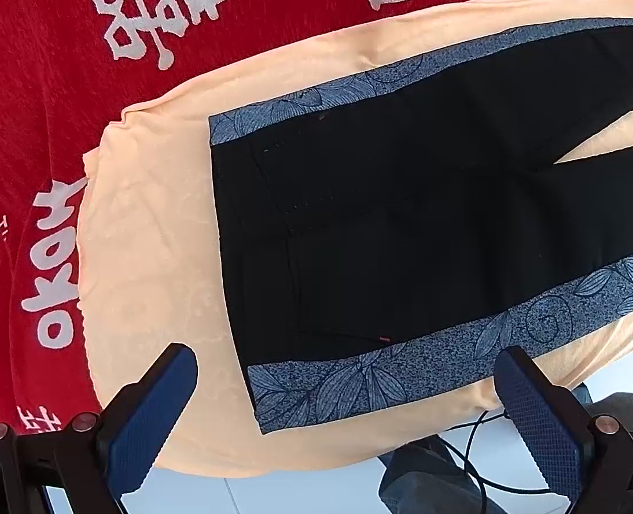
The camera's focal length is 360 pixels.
straight-line distance the surface at (x=475, y=322) to the surface at (x=146, y=165):
0.43 metres
depth at the surface at (x=319, y=365):
0.31 metres
viewer distance to the surface at (x=146, y=165):
0.43 metres
viewer distance to the surface at (x=379, y=125):
0.35 metres
estimated 3D distance, the surface at (x=537, y=25) to the surface at (x=319, y=365):
0.48 metres
front-most of the surface at (x=555, y=314), the surface at (x=537, y=25):
The surface at (x=555, y=314)
3D dist the surface at (x=483, y=170) to the surface at (x=555, y=314):
0.15 metres
depth reading for the surface at (x=475, y=322):
0.29 metres
